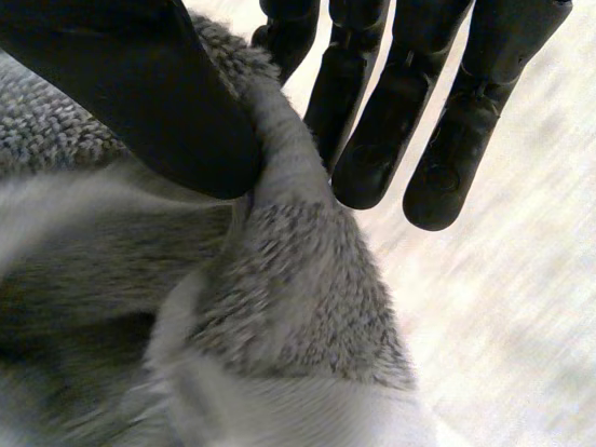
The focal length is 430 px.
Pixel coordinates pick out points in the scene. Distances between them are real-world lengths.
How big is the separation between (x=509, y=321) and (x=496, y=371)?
0.07 metres

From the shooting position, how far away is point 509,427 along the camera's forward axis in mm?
522

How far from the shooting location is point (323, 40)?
0.66 metres

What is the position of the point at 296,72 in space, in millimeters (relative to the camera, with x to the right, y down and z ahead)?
(-2, -239, 671)

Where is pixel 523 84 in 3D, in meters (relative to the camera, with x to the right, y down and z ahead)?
(0.288, -0.178, 0.538)

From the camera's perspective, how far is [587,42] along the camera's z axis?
0.51m

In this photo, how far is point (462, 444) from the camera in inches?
21.09

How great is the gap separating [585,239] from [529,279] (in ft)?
0.26

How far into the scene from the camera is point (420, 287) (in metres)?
0.58

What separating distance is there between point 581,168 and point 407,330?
0.29 m

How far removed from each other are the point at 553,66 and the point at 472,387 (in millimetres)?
418

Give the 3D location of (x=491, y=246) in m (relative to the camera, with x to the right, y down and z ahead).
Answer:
(0.248, 0.030, 0.543)

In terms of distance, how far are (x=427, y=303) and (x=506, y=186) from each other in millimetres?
184

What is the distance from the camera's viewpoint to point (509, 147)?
0.54m

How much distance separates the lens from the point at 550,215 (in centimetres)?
51.8

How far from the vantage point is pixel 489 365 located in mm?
535

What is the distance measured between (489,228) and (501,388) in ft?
0.66

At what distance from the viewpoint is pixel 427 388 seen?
56.3 cm
